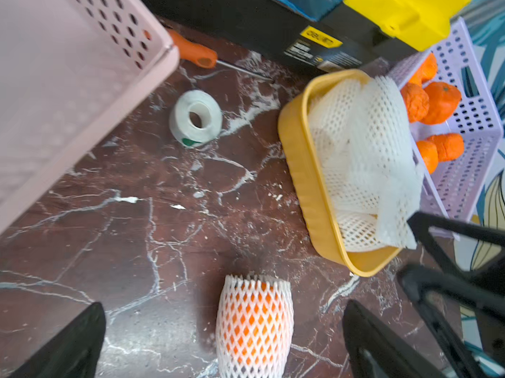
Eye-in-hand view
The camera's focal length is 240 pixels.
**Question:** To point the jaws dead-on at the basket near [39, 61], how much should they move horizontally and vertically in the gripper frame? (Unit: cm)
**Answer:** 16.9 centimetres left; 7.6 centimetres up

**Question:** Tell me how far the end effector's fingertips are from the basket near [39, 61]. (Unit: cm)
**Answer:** 25.7 centimetres

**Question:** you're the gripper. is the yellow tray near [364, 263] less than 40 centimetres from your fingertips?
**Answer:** Yes

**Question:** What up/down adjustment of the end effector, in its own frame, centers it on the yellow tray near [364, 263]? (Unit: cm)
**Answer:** 14.9 centimetres down

